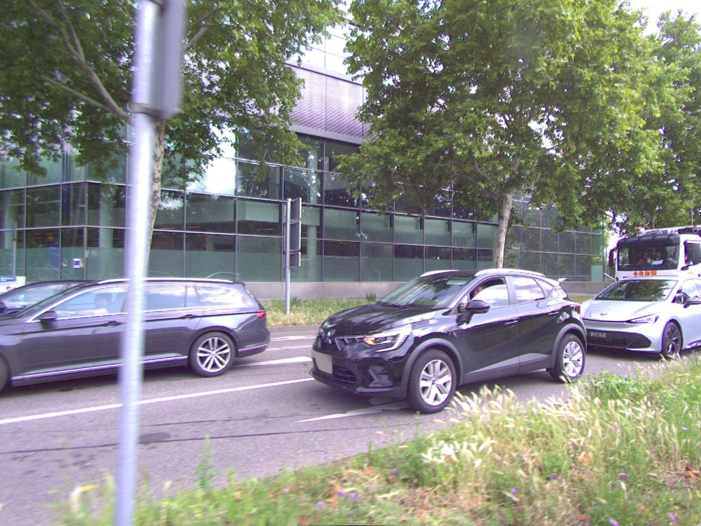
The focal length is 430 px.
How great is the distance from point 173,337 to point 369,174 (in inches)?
574

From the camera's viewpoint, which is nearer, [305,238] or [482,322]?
[482,322]

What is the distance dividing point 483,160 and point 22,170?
6037 centimetres

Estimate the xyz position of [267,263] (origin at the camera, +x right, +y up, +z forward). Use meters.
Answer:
(-11.98, 0.00, 61.91)

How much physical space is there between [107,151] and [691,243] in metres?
21.6

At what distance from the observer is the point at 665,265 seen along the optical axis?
616 inches

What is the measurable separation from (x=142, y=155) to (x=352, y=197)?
59.4 ft

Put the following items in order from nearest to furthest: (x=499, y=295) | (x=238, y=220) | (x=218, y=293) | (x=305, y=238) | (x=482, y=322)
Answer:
(x=482, y=322) < (x=218, y=293) < (x=499, y=295) < (x=305, y=238) < (x=238, y=220)

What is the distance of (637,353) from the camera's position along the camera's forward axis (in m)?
8.25

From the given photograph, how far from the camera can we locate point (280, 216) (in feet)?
109

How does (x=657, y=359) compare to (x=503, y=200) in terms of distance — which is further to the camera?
(x=503, y=200)

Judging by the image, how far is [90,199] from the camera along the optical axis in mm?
36588

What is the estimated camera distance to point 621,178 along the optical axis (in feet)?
85.4

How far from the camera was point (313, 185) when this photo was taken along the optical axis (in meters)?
34.4

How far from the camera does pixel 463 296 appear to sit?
7.20 ft

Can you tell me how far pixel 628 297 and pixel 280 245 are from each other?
61.8 metres

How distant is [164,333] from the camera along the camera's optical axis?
6.13m

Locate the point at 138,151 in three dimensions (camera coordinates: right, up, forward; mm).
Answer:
(-7561, 3794, 15475)

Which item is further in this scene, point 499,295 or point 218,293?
point 499,295

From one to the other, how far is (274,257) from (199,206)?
53385 millimetres

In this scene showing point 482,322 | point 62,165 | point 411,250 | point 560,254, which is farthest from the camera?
point 411,250

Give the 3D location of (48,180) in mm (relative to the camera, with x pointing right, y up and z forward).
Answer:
(-29105, 7629, 42072)

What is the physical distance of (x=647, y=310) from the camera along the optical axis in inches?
342
